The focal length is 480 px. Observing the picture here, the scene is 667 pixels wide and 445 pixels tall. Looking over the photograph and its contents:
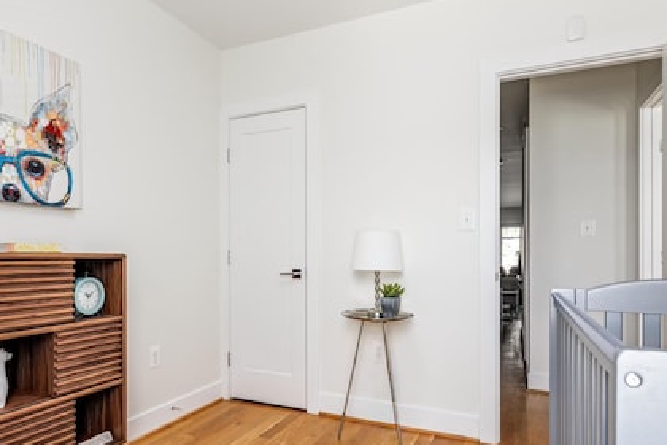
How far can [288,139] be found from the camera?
3.18m

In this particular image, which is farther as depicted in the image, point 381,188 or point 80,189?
point 381,188

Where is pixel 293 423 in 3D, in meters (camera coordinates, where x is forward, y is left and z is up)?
(2.78, 0.25, -1.21)

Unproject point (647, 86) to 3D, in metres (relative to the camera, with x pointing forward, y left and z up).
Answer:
(3.25, -1.90, 0.82)

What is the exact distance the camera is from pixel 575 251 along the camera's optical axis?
3.60 m

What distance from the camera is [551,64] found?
263 centimetres

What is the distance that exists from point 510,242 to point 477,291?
37.1ft

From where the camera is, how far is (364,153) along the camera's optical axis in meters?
2.99

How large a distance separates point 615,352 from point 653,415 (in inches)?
2.8

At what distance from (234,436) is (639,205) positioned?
9.62 ft

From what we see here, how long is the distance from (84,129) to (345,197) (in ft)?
5.00

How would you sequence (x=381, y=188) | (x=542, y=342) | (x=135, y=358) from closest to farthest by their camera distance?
1. (x=135, y=358)
2. (x=381, y=188)
3. (x=542, y=342)

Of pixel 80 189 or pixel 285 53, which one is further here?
pixel 285 53

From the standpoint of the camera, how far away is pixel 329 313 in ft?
9.87

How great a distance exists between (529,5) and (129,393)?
293 centimetres

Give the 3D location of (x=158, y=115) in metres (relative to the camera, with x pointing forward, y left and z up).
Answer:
(2.75, 1.03, 0.62)

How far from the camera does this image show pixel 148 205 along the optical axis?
8.63ft

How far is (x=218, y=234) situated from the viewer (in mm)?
3290

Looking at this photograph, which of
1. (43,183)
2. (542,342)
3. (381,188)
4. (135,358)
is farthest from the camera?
(542,342)

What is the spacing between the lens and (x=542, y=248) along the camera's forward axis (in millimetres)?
3684

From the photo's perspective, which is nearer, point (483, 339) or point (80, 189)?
point (80, 189)

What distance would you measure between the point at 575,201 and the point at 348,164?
1725 mm

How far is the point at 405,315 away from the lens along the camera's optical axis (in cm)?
268
